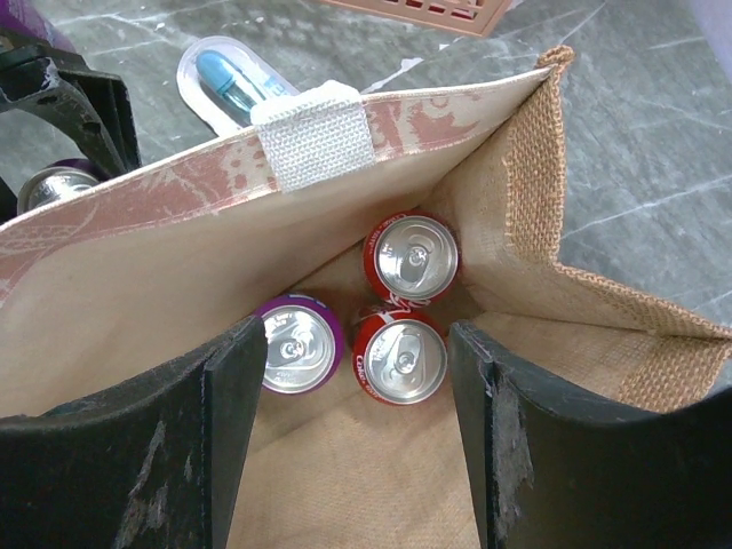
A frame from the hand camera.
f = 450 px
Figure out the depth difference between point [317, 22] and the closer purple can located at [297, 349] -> 12.1 cm
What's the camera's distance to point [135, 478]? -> 6.8 cm
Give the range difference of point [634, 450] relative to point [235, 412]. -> -6.9 cm
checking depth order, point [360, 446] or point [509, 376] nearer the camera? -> point [509, 376]
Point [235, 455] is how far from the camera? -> 11.7 cm
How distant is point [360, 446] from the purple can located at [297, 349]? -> 10.1 cm
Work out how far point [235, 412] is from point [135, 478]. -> 4.8 cm
